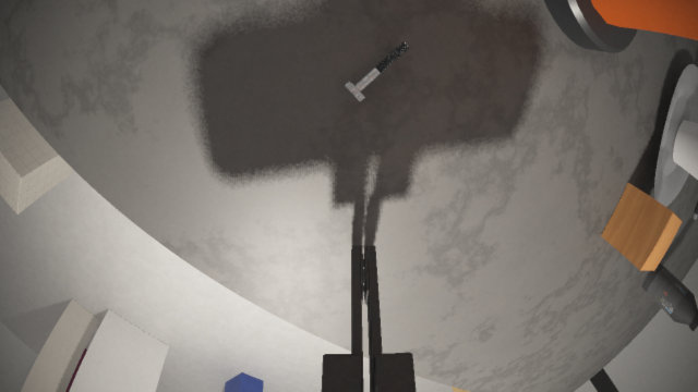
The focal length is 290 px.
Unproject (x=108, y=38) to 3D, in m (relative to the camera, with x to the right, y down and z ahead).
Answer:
(-0.109, -0.072, 0.085)

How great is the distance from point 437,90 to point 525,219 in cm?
10.6

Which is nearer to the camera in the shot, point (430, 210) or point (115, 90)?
point (115, 90)

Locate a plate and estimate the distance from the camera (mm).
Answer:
(669,179), 174 mm

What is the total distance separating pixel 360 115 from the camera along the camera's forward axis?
0.121 meters

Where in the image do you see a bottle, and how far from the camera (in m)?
(657, 288), 0.252 m

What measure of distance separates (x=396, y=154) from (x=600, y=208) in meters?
0.192

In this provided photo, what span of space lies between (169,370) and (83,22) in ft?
8.129

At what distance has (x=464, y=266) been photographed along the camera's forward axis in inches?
6.74

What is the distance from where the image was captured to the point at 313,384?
1852mm

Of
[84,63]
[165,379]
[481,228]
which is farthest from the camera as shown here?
[165,379]

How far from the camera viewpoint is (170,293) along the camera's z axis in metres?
1.288

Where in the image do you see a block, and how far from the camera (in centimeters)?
[641, 229], 14.8 centimeters

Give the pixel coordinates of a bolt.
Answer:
[375,72]

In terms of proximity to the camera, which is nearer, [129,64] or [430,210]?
[129,64]

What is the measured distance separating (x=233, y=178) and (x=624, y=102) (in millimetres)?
260

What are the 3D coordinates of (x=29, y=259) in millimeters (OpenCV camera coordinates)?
(-2189, 438, 1059)

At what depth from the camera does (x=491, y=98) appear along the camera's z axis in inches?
4.87

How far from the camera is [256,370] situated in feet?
5.540

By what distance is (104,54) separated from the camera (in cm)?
8.7

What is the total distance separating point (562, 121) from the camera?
134 mm
